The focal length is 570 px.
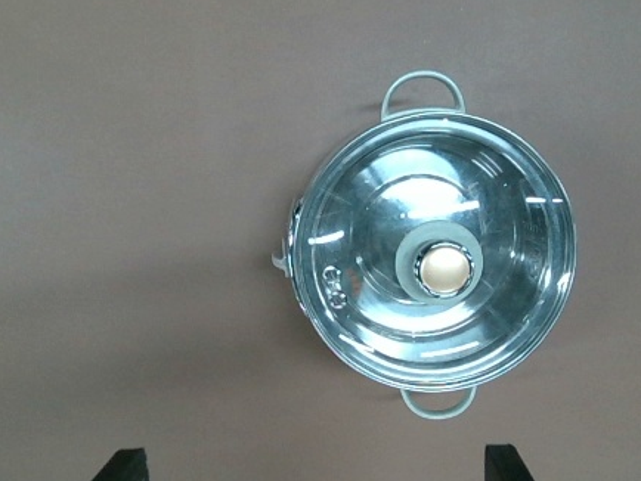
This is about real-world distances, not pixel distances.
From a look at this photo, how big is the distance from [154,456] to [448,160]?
0.465 m

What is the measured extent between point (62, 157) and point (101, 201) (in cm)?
6.0

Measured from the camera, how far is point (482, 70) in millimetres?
582

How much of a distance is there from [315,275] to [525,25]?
33.7 centimetres

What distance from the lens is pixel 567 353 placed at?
62.0cm

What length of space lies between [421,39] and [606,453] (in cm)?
50.9

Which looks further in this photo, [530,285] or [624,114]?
[624,114]

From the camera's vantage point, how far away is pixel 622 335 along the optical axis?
2.013ft

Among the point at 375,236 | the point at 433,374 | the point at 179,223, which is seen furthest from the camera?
the point at 179,223

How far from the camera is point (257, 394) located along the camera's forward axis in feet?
2.112

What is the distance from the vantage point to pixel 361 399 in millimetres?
639

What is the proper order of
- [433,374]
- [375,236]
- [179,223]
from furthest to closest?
[179,223], [375,236], [433,374]

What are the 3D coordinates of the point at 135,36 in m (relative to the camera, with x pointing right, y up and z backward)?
(-0.188, 0.209, -0.596)

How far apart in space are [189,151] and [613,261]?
0.471m

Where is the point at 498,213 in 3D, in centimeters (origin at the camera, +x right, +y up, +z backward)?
(17.3, 2.6, -54.5)

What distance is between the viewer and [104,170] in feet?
2.024

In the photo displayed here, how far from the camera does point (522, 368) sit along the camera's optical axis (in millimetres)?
625

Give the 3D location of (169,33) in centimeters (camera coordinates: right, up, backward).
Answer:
(-15.3, 21.1, -59.3)

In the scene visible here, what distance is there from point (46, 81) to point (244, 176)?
0.736 ft

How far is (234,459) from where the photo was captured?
656mm

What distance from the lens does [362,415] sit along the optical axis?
642mm

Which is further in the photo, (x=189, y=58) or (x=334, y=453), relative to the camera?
(x=334, y=453)

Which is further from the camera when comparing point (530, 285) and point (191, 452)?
point (191, 452)
